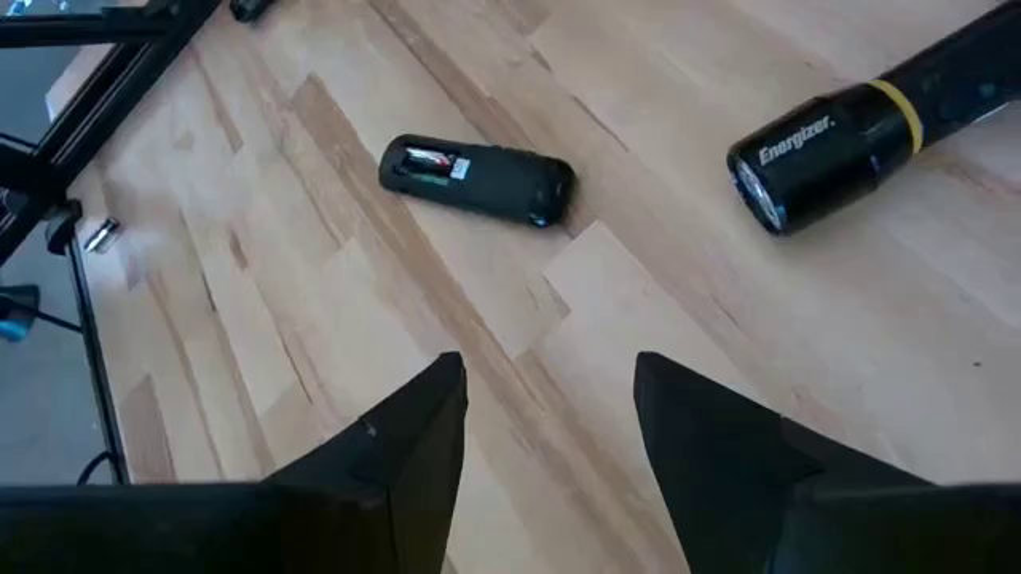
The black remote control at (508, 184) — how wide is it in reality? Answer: Something like 4.0 centimetres.
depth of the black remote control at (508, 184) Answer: Estimated at 29.4 centimetres.
